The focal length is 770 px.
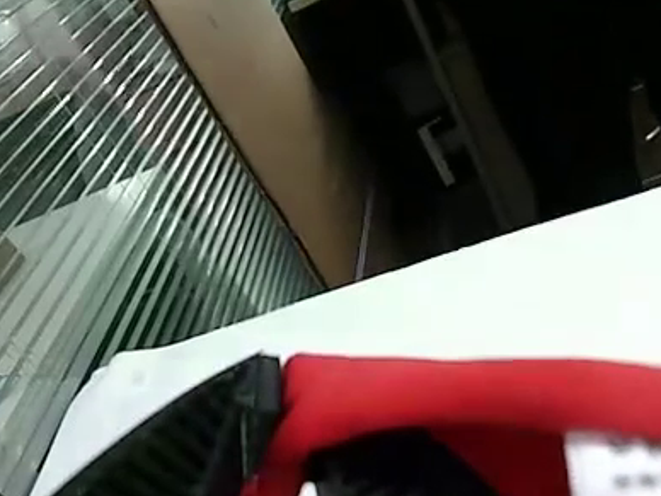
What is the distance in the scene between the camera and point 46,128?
965mm

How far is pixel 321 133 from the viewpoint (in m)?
1.771

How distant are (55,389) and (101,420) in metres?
0.174

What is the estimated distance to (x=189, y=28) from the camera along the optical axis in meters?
1.340

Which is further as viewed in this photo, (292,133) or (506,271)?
(292,133)

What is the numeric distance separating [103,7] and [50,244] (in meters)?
0.448

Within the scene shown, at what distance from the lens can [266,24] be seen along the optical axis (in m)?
1.660

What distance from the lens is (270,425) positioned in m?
0.118

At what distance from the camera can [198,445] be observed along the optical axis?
0.342 feet

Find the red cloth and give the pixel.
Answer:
[491, 397]

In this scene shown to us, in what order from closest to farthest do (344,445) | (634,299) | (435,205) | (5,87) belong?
(344,445)
(634,299)
(5,87)
(435,205)

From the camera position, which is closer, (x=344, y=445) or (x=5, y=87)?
(x=344, y=445)

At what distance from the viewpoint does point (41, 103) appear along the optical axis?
0.977 meters

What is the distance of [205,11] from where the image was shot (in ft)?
4.631

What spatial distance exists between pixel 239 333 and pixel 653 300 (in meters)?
0.343

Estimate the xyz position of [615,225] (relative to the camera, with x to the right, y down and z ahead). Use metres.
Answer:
(0.211, -0.016, 0.572)

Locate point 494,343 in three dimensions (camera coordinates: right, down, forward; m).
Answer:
(0.114, 0.066, 0.535)

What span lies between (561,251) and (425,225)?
1500mm
